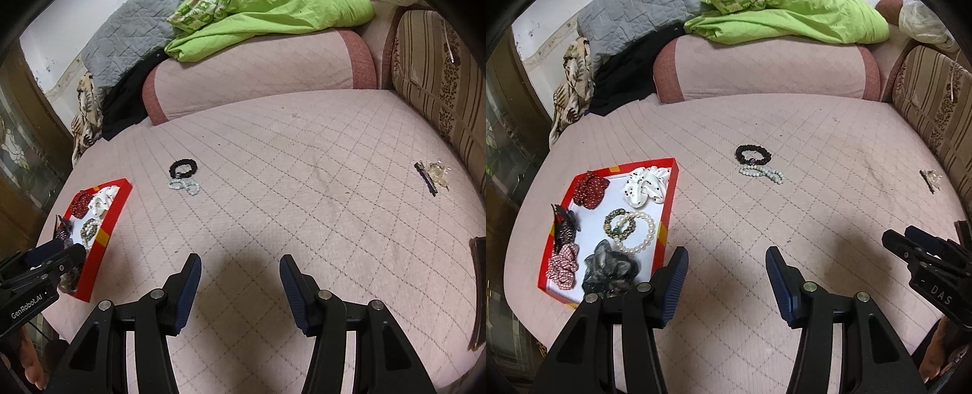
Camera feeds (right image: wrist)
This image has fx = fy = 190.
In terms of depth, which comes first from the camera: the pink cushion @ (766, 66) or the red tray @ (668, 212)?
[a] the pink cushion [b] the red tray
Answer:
b
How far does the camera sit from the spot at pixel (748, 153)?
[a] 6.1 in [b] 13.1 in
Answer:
b
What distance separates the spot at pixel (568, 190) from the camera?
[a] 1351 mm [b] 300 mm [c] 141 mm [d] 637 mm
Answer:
b
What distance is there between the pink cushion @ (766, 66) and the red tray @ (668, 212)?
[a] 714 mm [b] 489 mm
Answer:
b
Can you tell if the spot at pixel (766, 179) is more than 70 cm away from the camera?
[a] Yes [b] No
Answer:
b
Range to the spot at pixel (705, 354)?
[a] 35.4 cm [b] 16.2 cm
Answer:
b
